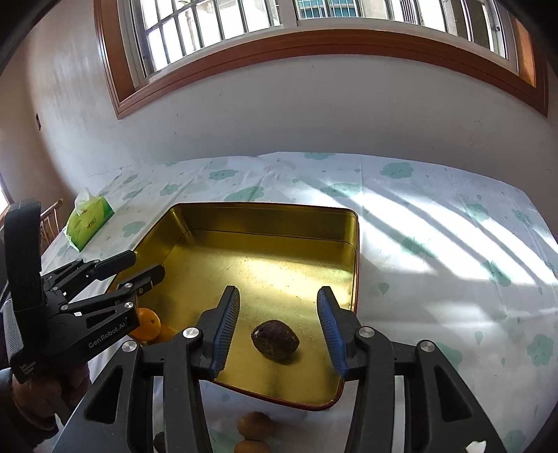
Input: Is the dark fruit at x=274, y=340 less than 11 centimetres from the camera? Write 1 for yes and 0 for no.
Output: 0
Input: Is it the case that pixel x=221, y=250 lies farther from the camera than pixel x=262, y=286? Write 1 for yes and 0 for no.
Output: 1
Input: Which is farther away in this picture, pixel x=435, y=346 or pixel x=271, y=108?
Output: pixel x=271, y=108
